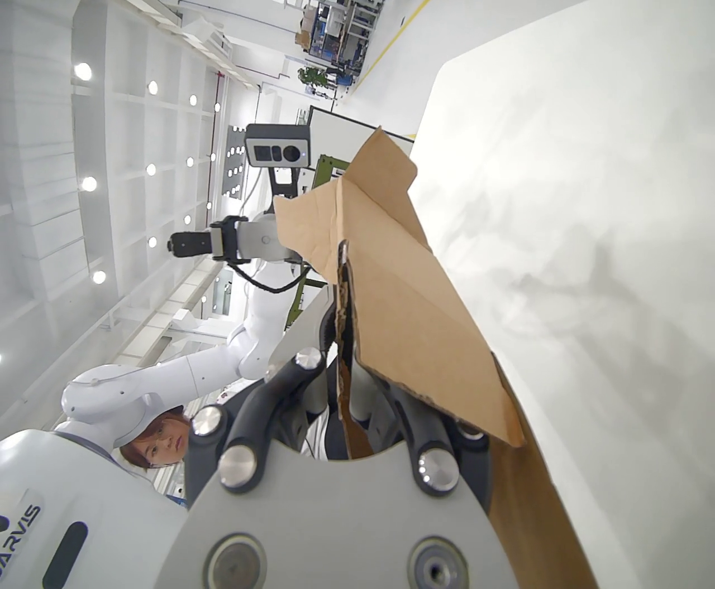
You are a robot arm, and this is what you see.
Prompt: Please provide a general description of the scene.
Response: A robotic gripper in the foreground is positioned at the edge of a brown cardboard box beside a broad white surface. A white robotic arm and part of a white robot body appear on the left, with a person's face partly visible behind them. The setting is a bright indoor space with many round ceiling lights, and the view is turned sideways.

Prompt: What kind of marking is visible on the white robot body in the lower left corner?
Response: Dark lettering, partly cut off

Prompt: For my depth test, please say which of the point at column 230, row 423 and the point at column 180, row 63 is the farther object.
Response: point at column 180, row 63

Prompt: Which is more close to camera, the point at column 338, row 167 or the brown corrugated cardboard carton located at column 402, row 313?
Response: brown corrugated cardboard carton located at column 402, row 313

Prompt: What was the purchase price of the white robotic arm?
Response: The purchase price of the arm cannot be determined from the photo.

